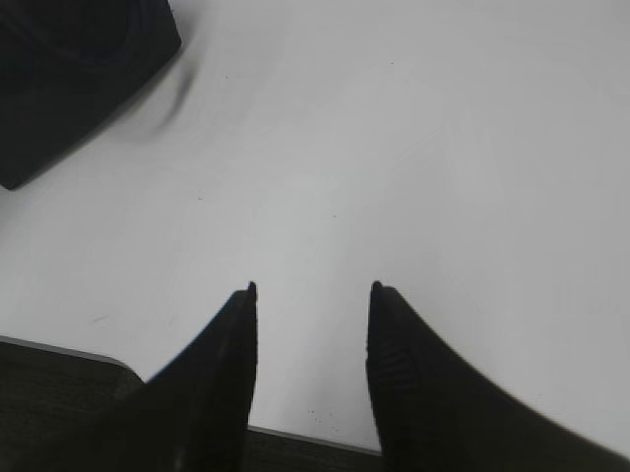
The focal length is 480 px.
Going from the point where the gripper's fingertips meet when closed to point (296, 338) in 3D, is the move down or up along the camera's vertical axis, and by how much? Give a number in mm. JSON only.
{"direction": "down", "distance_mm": 60}

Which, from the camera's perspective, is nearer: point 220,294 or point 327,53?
point 220,294

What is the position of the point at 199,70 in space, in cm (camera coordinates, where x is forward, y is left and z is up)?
(50.3, 12.2, 15.3)

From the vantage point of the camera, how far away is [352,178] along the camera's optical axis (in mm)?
426

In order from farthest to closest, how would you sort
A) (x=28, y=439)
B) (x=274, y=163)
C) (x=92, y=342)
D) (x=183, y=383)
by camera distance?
(x=28, y=439)
(x=274, y=163)
(x=92, y=342)
(x=183, y=383)

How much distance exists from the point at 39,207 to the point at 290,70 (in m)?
0.27

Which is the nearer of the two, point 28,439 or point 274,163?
point 274,163

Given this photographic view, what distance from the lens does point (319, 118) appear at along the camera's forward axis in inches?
18.40

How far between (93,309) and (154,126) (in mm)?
185

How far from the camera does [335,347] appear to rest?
1.114ft

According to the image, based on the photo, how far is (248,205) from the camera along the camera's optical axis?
40.7 centimetres

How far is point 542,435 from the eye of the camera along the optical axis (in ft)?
0.21

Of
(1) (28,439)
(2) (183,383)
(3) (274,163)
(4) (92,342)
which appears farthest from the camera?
(1) (28,439)

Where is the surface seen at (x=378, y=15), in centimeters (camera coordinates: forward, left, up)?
(56.5, -7.1, 23.6)

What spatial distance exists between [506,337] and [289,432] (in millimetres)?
165

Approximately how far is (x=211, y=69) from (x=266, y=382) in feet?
1.08

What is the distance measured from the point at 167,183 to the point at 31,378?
0.86 meters

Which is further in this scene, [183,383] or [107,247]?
[107,247]

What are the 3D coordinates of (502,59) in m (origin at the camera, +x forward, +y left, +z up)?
(0.523, -0.199, 0.171)

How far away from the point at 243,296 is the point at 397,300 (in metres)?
0.04

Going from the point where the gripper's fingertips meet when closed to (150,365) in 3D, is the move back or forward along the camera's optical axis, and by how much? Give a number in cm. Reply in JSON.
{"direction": "forward", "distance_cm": 20.9}

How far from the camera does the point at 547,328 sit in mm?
350

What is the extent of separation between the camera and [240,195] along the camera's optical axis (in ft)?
1.36

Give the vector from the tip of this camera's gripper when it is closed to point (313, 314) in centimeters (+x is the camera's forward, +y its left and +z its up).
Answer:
(23.2, 0.2, -4.5)

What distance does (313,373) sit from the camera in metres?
0.33

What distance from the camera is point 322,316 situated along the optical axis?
35.3 centimetres

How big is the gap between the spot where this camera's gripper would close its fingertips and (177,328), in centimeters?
25.0
